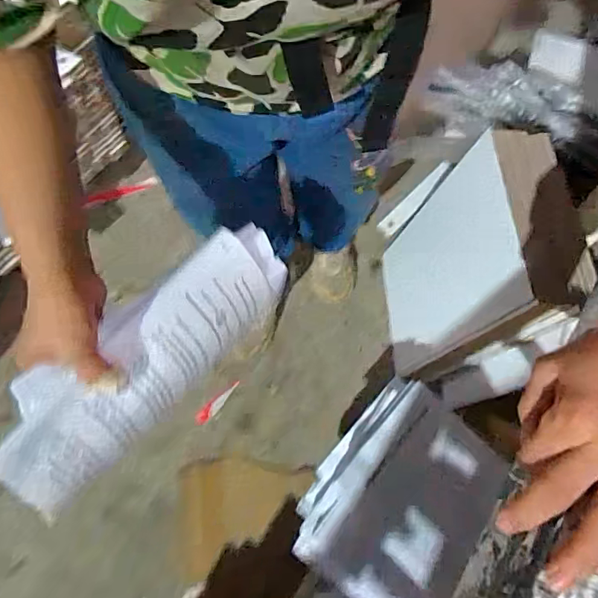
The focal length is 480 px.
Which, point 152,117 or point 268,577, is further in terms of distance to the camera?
point 268,577

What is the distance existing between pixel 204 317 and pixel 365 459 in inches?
16.08

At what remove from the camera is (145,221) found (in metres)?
1.18

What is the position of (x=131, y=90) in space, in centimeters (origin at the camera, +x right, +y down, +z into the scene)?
(-18.5, -23.8, 53.2)

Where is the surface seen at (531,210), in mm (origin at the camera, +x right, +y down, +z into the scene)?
(354, -138, 685)

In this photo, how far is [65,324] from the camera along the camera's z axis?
0.42 meters

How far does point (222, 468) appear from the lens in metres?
1.07

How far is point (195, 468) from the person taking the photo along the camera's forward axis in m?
1.07

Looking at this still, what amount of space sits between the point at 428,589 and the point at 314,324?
59.7 cm

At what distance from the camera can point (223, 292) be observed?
0.53 metres

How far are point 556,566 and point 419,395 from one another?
57.3 cm

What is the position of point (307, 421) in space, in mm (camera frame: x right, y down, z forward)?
(26, 254, 1098)

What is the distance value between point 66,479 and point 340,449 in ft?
1.74

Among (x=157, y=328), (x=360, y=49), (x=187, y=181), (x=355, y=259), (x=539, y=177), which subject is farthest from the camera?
(x=355, y=259)

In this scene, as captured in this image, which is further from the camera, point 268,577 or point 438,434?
point 268,577

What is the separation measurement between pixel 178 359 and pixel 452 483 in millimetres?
517

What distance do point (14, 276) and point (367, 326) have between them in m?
0.86

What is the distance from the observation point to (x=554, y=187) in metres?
0.69

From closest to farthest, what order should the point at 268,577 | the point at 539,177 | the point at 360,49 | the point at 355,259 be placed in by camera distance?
1. the point at 360,49
2. the point at 539,177
3. the point at 268,577
4. the point at 355,259

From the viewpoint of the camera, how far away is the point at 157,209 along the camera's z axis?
3.971 feet

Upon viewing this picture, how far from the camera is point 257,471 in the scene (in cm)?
106.1

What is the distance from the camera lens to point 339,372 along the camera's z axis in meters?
1.14

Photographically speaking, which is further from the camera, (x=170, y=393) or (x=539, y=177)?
(x=539, y=177)
